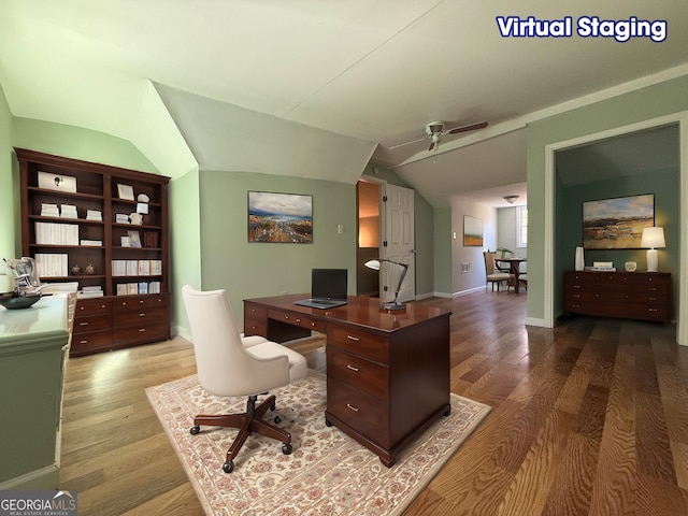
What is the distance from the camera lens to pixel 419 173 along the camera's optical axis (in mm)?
5871

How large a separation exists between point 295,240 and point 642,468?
380 centimetres

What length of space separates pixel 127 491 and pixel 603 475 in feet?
7.53

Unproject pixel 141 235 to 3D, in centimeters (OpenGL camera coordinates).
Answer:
(-282, 31, -390)

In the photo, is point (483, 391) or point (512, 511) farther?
point (483, 391)

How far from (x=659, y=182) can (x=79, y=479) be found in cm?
728

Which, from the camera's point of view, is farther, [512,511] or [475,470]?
[475,470]

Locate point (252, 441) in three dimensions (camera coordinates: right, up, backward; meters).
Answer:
(-0.55, -1.10, -1.69)

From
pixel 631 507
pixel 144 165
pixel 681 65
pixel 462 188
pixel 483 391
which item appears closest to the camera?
pixel 631 507

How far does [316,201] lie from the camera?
14.4 ft

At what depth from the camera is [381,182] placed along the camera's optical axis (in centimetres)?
567

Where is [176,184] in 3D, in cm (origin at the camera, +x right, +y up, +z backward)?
(-233, 103, -390)

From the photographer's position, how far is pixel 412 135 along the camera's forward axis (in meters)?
4.30

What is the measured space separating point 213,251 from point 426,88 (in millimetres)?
3126

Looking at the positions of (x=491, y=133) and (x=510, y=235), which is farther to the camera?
(x=510, y=235)

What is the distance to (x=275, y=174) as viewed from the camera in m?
4.02

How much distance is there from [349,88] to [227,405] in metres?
3.17

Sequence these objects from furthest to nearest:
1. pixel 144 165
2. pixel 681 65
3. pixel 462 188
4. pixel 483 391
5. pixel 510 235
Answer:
pixel 510 235
pixel 462 188
pixel 144 165
pixel 681 65
pixel 483 391

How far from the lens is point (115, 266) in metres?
3.50

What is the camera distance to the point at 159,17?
199 centimetres

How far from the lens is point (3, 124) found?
2621 millimetres

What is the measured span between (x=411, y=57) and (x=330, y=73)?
0.76 metres

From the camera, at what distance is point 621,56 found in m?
2.72
